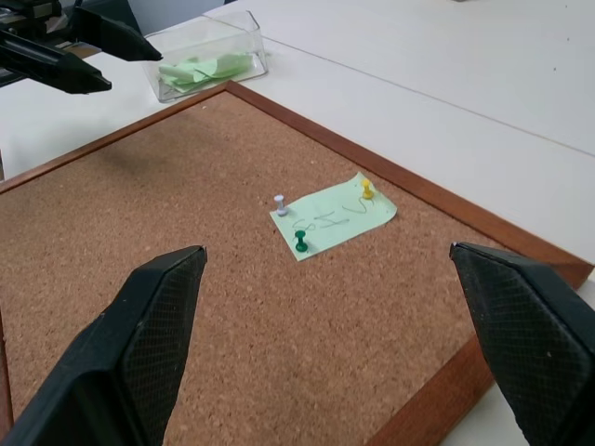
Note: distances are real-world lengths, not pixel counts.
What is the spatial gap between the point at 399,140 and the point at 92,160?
0.29 meters

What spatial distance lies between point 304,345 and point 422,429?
6.4cm

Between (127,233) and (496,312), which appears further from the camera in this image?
(127,233)

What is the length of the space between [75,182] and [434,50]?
16.68 inches

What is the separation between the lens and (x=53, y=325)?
0.705 feet

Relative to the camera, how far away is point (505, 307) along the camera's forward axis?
0.08 metres

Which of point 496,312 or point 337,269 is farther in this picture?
point 337,269

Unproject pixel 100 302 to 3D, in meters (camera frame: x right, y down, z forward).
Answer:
(-0.118, 0.049, 0.222)

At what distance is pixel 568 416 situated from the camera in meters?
0.06

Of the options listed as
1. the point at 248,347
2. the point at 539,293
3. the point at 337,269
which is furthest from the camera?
the point at 337,269

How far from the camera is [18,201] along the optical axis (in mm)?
318

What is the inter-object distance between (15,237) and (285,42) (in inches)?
16.88

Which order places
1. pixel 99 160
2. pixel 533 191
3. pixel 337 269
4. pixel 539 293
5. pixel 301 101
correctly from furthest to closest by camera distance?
pixel 301 101
pixel 99 160
pixel 533 191
pixel 337 269
pixel 539 293

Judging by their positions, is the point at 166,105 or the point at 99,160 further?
the point at 166,105

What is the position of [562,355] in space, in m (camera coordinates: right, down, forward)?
(0.046, 0.022, 0.061)

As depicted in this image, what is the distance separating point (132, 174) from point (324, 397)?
9.93 inches

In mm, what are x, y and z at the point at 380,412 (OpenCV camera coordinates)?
(38, 82, 158)

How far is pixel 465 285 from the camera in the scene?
9.8 cm

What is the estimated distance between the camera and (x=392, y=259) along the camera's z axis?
21.5cm

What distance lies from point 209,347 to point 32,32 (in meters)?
0.28

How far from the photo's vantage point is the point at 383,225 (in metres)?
0.23

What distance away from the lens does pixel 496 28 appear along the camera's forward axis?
1.513 ft

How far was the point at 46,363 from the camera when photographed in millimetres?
197
